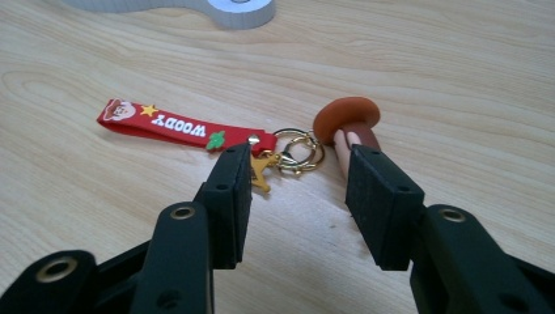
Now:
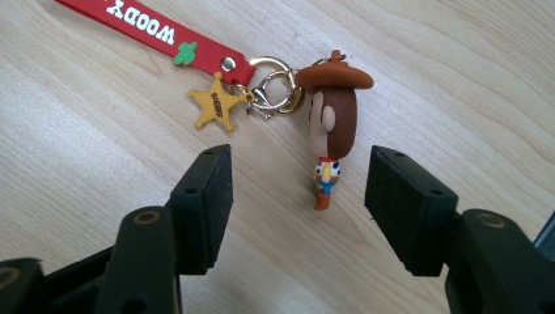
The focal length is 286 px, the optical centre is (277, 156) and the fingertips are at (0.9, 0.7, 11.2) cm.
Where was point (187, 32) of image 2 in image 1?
[215, 125]
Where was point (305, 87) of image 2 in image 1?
[323, 136]
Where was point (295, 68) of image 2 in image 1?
[310, 131]
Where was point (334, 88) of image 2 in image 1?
[349, 122]
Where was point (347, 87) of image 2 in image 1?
[360, 118]
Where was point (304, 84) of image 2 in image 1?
[322, 130]
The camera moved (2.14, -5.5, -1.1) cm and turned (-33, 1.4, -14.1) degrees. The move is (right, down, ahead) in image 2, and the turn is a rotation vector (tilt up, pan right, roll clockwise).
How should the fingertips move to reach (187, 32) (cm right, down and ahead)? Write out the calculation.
Match in image 1: (215, 125)
Lens distortion: small
Corrected for the turn = (215, 125) rotated by (33, -1.4, 14.1) degrees = (225, -99)
Shift in y = -99 - 32 = -131 px
Pixels from centre = -99 - 156 = -255 px
Depth = (focal length × move down - pixels from centre × move ahead) / shift = (286 × (-5.5) - (-255) × (-1.1)) / (-131) = (-1573 - 280.5) / (-131) = -1853.5 / (-131) = 14.1 cm
Right of the camera = (x - centre x) × depth / focal length = (187 - 277) × 14.1 / 286 = -4.4 cm
Down from the camera = (y - centre y) × depth / focal length = (32 - 156) × 14.1 / 286 = -6.1 cm
Offset = (right, down, depth) - fingertips = (-4.4, -6.1, 14.1) - (0.9, 0.7, 11.2) = (-5.3, -6.8, 2.9) cm
Between the fingers? no
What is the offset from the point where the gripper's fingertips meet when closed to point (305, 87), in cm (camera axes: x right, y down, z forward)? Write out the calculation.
Match in image 1: (323, 136)
Lens distortion: small
Corrected for the turn = (323, 136) rotated by (33, -1.4, 14.1) degrees = (353, -41)
Shift in y = -41 - 87 = -128 px
Pixels from centre = -41 - 156 = -197 px
Depth = (focal length × move down - pixels from centre × move ahead) / shift = (286 × (-5.5) - (-197) × (-1.1)) / (-128) = (-1573 - 216.7) / (-128) = -1789.7 / (-128) = 14.0 cm
Right of the camera = (x - centre x) × depth / focal length = (305 - 277) × 14.0 / 286 = 1.4 cm
Down from the camera = (y - centre y) × depth / focal length = (87 - 156) × 14.0 / 286 = -3.4 cm
Offset = (right, down, depth) - fingertips = (1.4, -3.4, 14.0) - (0.9, 0.7, 11.2) = (0.5, -4.1, 2.8) cm
Between the fingers? no
